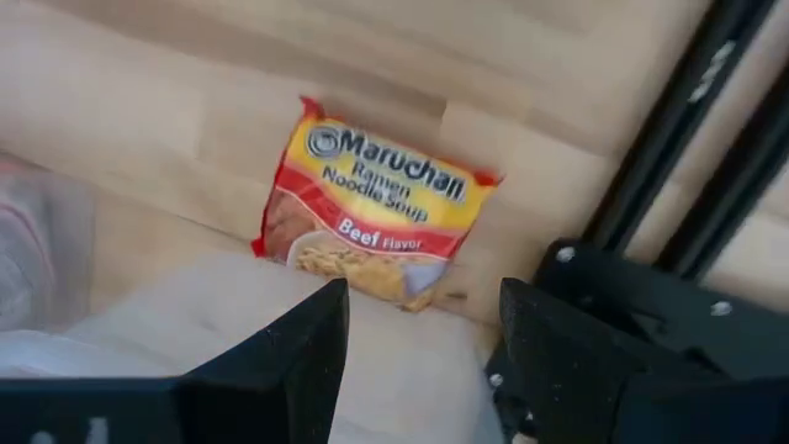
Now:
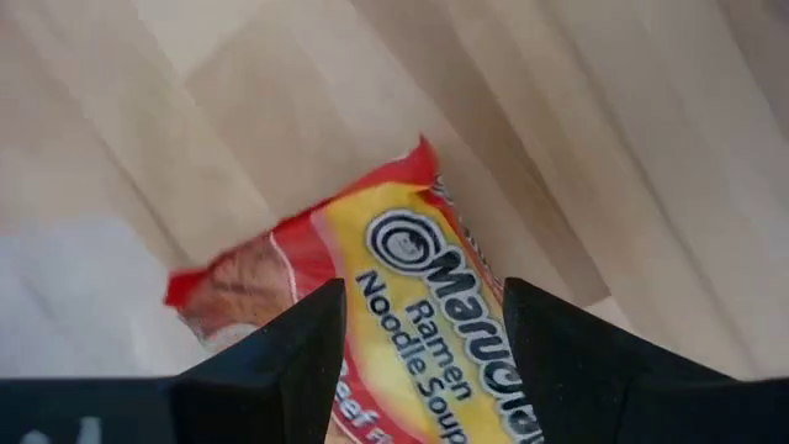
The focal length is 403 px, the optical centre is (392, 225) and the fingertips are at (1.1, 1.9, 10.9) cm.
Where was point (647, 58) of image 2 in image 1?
out of view
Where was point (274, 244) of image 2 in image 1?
[279, 189]
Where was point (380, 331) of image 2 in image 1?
[350, 192]
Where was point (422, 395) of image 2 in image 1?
[390, 207]
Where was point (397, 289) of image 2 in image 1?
[341, 166]
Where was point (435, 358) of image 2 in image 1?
[382, 185]
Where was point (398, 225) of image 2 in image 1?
[314, 134]
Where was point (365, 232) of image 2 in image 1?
[307, 150]
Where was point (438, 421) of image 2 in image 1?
[407, 213]
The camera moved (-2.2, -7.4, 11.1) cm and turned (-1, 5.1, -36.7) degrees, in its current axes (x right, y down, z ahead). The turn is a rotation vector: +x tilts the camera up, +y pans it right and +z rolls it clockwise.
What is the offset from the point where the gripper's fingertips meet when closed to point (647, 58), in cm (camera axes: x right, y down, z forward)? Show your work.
In image 1: out of view, so can't triangulate
Estimated depth ≈ 11.9 cm
Right of the camera ≈ 7.7 cm
Down from the camera ≈ -5.0 cm
From the fingertips = (right, down, depth) - fingertips = (7.7, -5.0, 11.9) - (1.1, 1.9, 10.9) = (6.6, -6.9, 1.0) cm
Between the fingers? no
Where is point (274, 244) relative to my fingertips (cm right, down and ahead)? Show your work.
In image 1: (279, 189)
Lens distortion: small
Corrected for the turn = (279, 189) rotated by (1, -5.1, 36.7) degrees = (289, 108)
Disparity in y = 108 - 244 = -136 px
Pixels from centre = 108 - 225 = -117 px
Depth = (focal length * move down - pixels from centre * move ahead) / disparity = (403 * (-7.4) - (-117) * 11.1) / (-136) = (-2982.2 - (-1298.7)) / (-136) = -1683.5 / (-136) = 12.4 cm
Right of the camera = (x - centre x) * depth / focal length = (274 - 392) * 12.4 / 403 = -3.6 cm
Down from the camera = (y - centre y) * depth / focal length = (244 - 225) * 12.4 / 403 = 0.6 cm
From the fingertips = (right, down, depth) - fingertips = (-3.6, 0.6, 12.4) - (1.1, 1.9, 10.9) = (-4.7, -1.3, 1.5) cm
Between the fingers? no
